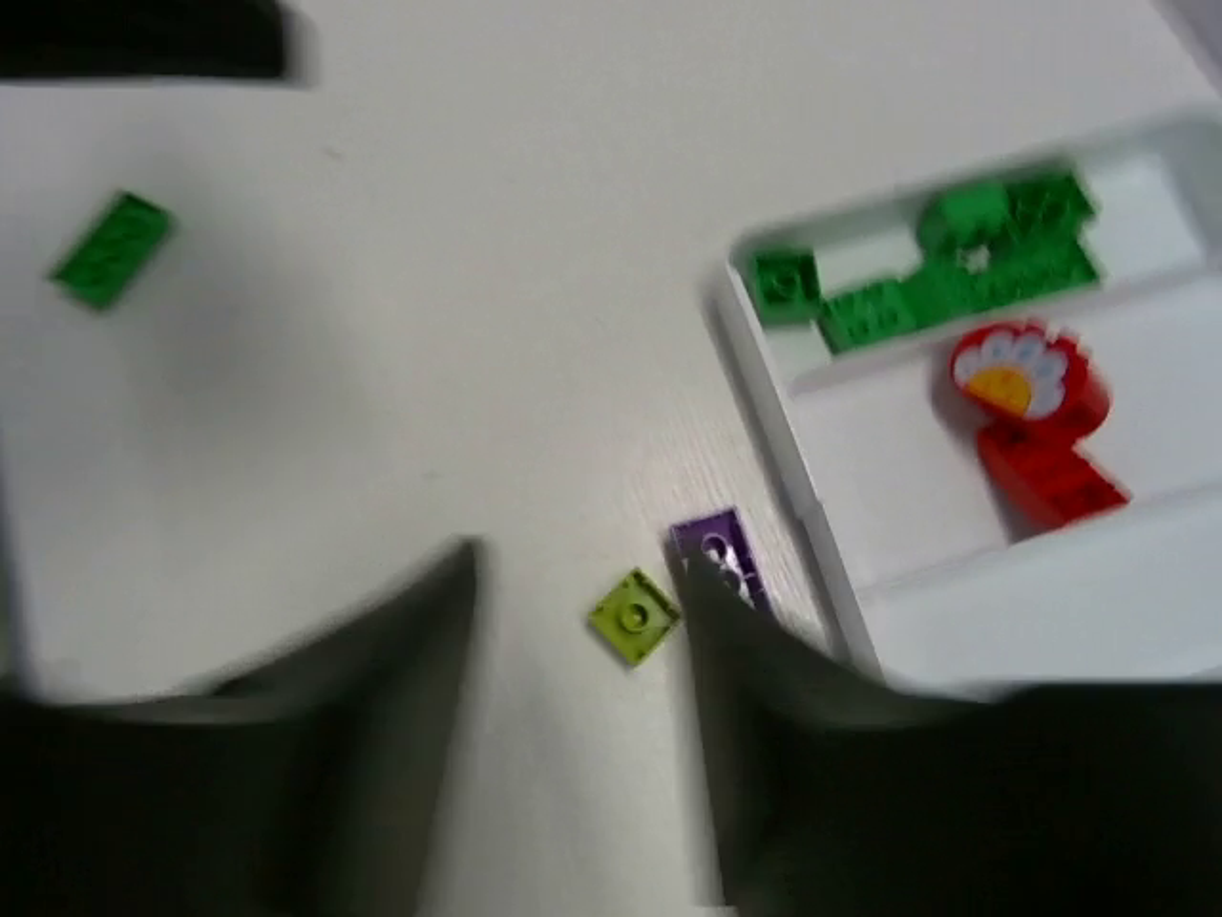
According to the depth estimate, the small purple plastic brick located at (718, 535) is 34.5 centimeters from the camera.
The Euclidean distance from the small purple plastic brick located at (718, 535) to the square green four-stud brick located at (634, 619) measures 5.5 centimeters.
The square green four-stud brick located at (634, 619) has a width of 3.4 centimeters.
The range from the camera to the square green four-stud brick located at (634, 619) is 34.5 centimeters.
